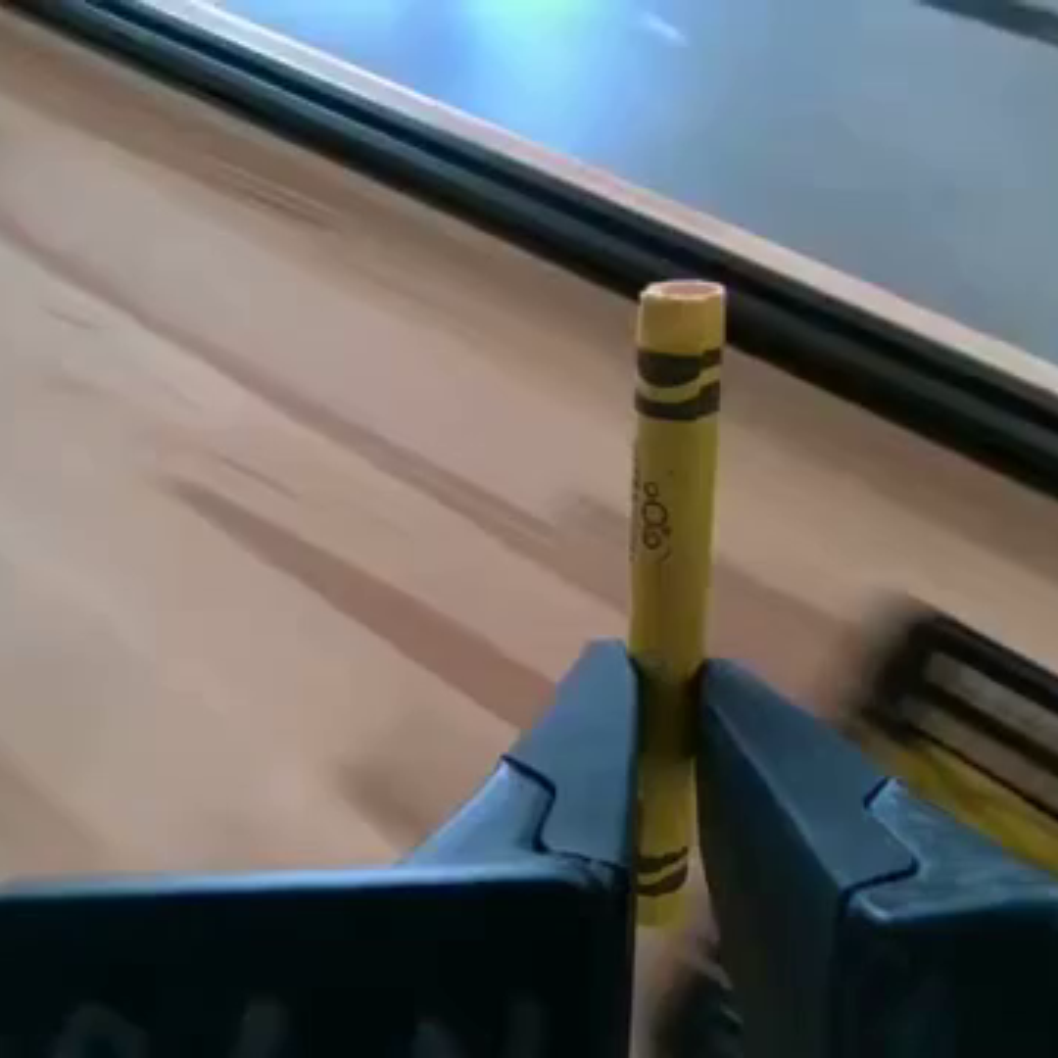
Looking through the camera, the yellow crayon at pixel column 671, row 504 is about 9.6cm away.
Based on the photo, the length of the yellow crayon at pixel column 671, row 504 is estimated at 7.0cm.
